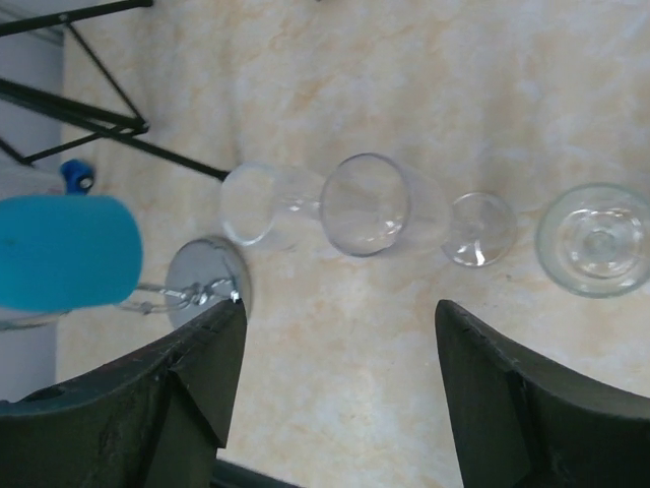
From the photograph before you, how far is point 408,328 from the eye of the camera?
43.0 centimetres

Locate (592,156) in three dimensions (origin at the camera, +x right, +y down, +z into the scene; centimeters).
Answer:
(21.8, -7.1, 34.4)

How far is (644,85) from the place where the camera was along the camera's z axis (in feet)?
1.065

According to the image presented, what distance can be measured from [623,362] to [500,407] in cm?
31.8

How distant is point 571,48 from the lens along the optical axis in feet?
1.164

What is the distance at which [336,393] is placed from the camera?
0.475 metres

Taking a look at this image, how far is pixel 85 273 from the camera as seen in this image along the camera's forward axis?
0.286m

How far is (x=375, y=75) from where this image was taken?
1.512ft

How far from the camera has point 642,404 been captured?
2.55 inches

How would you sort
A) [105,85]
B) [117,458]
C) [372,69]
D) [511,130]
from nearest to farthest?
[117,458]
[511,130]
[372,69]
[105,85]

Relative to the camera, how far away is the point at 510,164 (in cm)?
38.0

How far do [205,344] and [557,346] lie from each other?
33.8 cm

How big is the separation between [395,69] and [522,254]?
22.5cm

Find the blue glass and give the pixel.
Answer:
[36, 251]

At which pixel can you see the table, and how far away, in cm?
(339, 325), 47.5 cm

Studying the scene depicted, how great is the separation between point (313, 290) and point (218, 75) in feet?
1.057

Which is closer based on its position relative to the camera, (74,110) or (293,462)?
(293,462)

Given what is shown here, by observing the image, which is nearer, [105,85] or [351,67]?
[351,67]

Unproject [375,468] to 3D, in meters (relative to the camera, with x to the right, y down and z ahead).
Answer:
(0.052, 0.230, 0.445)
